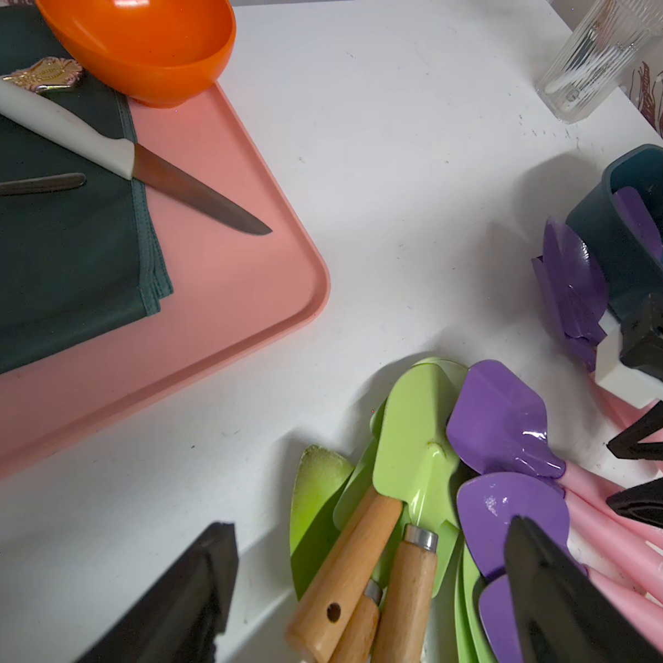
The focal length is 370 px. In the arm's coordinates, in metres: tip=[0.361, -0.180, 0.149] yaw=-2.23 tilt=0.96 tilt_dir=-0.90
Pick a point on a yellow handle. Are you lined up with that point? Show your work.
Yellow handle: pixel (336, 588)
Going straight down, the gripper lands at: (300, 526)
Gap right in the image ≈ 0.016 m
Gap up in the image ≈ -0.023 m
Image right, in the arm's axes = (cos(yaw), sin(yaw)) = (cos(-2.23), sin(-2.23)) = (-0.612, -0.790)
Image up, in the arm's axes = (-sin(yaw), cos(yaw)) = (0.790, -0.612)
Move = gap right · image right + gap up · image up = 0.016 · (-0.612, -0.790) + (-0.023) · (0.790, -0.612) = (-0.028, 0.001) m
New position = tip + move = (0.361, -0.180) + (-0.028, 0.001) = (0.333, -0.179) m
Distance to move = √((-0.028)² + 0.001²) = 0.028 m
Lined up (within 0.02 m)? 0.028 ≥ 0.02, so no
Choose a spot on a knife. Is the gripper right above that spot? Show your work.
Knife: pixel (38, 114)
Going straight down, the gripper lands at: (300, 526)
Gap right in the image ≈ -0.179 m
Gap up in the image ≈ 0.211 m
Image right, in the arm's axes = (cos(yaw), sin(yaw)) = (cos(-2.23), sin(-2.23)) = (-0.612, -0.790)
Image up, in the arm's axes = (-sin(yaw), cos(yaw)) = (0.790, -0.612)
Move = gap right · image right + gap up · image up = -0.179 · (-0.612, -0.790) + 0.211 · (0.790, -0.612) = (0.276, 0.012) m
New position = tip + move = (0.361, -0.180) + (0.276, 0.012) = (0.637, -0.168) m
Distance to move = √(0.276² + 0.012²) = 0.276 m
Lined up (within 0.02 m)? 0.276 ≥ 0.02, so no
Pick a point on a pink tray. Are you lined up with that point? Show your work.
Pink tray: pixel (252, 286)
Going straight down, the gripper lands at: (300, 526)
Gap right in the image ≈ -0.042 m
Gap up in the image ≈ 0.136 m
Image right, in the arm's axes = (cos(yaw), sin(yaw)) = (cos(-2.23), sin(-2.23)) = (-0.612, -0.790)
Image up, in the arm's axes = (-sin(yaw), cos(yaw)) = (0.790, -0.612)
Move = gap right · image right + gap up · image up = -0.042 · (-0.612, -0.790) + 0.136 · (0.790, -0.612) = (0.133, -0.050) m
New position = tip + move = (0.361, -0.180) + (0.133, -0.050) = (0.494, -0.230) m
Distance to move = √(0.133² + (-0.050)²) = 0.142 m
Lined up (within 0.02 m)? 0.142 ≥ 0.02, so no
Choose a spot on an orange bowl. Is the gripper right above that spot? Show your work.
Orange bowl: pixel (152, 47)
Going straight down, the gripper lands at: (300, 526)
Gap right in the image ≈ -0.134 m
Gap up in the image ≈ 0.294 m
Image right, in the arm's axes = (cos(yaw), sin(yaw)) = (cos(-2.23), sin(-2.23)) = (-0.612, -0.790)
Image up, in the arm's axes = (-sin(yaw), cos(yaw)) = (0.790, -0.612)
Move = gap right · image right + gap up · image up = -0.134 · (-0.612, -0.790) + 0.294 · (0.790, -0.612) = (0.314, -0.074) m
New position = tip + move = (0.361, -0.180) + (0.314, -0.074) = (0.675, -0.254) m
Distance to move = √(0.314² + (-0.074)²) = 0.323 m
Lined up (within 0.02 m)? 0.323 ≥ 0.02, so no
